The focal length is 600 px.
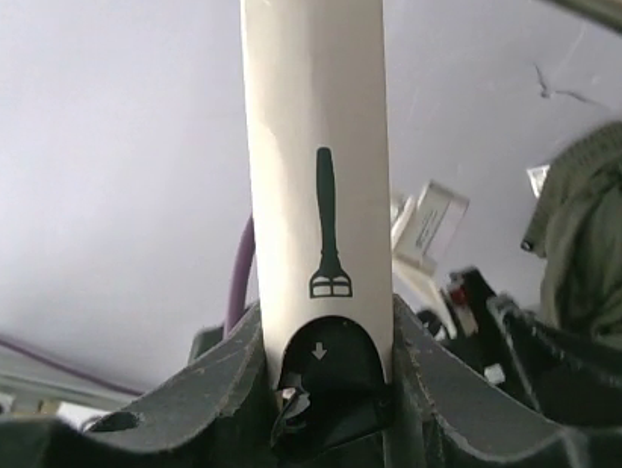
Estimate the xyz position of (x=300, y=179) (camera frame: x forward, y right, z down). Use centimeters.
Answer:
(12.0, -0.2, -1.1)

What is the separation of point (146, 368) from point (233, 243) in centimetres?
23.7

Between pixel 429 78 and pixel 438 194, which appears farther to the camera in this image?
pixel 429 78

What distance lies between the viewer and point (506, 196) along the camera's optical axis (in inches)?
25.27

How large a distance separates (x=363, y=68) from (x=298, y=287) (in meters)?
0.047

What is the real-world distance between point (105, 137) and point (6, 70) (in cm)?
10.4

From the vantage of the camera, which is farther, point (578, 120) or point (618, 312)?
point (578, 120)

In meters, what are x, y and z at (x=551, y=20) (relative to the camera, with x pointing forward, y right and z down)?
(0.536, 0.225, -0.200)

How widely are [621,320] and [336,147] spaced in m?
0.472

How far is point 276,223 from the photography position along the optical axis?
0.400 feet

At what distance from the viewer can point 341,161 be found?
4.72 inches

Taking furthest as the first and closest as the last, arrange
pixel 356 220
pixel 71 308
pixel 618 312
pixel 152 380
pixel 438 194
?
pixel 152 380, pixel 71 308, pixel 618 312, pixel 438 194, pixel 356 220

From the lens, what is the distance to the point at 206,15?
1.767 ft

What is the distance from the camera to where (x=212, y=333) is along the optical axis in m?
0.287

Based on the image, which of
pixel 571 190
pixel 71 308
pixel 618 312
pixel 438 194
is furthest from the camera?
pixel 71 308

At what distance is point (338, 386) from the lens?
0.402 feet

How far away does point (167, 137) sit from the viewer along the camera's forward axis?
1.985 feet

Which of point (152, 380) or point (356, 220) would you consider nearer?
point (356, 220)

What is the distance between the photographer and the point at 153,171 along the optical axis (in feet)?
2.058

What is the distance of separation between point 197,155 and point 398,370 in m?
0.545

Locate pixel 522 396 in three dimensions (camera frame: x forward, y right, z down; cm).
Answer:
(25.1, 9.1, 7.0)

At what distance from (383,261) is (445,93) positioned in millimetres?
491

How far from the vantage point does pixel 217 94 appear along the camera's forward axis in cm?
57.9
